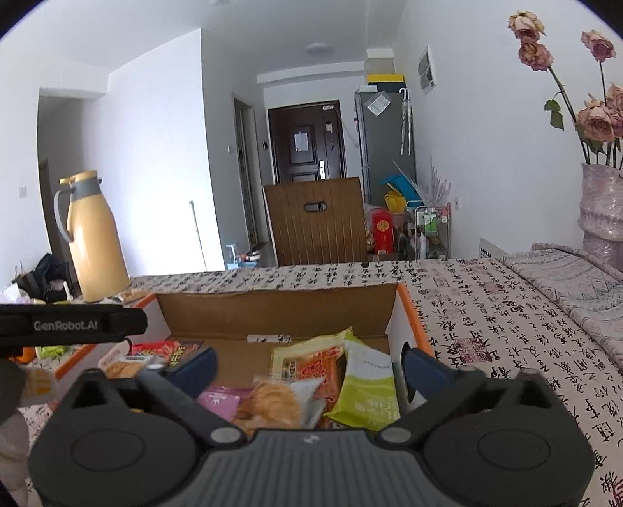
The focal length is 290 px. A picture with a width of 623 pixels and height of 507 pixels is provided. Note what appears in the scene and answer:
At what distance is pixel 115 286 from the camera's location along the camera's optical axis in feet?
1.883

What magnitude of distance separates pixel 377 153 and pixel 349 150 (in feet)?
5.697

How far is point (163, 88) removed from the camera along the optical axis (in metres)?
2.172

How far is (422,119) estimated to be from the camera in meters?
2.108

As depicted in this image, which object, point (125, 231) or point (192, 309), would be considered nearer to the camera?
point (192, 309)

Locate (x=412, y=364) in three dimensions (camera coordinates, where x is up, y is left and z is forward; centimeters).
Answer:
(-3.7, -4.4, 12.0)

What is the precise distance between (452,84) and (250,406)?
1.892 m

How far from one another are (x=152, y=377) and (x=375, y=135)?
3023 millimetres

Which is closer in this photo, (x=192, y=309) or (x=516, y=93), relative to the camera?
(x=192, y=309)

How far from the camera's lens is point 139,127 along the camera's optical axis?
2.341m

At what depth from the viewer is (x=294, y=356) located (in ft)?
1.014

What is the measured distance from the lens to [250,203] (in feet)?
11.899

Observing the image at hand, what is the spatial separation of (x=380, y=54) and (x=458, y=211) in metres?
2.617

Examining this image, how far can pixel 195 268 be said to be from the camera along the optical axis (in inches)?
112.60

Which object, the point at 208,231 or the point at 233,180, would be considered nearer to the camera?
the point at 208,231

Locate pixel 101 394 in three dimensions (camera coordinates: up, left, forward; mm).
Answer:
(-33, 63, 64)

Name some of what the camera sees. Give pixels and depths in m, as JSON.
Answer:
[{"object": "orange-yellow pack", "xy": [312, 359], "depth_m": 0.293}, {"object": "green pack", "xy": [370, 386], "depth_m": 0.201}, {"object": "bread-like pack", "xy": [273, 402], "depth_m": 0.194}]

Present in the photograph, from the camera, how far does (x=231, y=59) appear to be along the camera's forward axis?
2.706 m
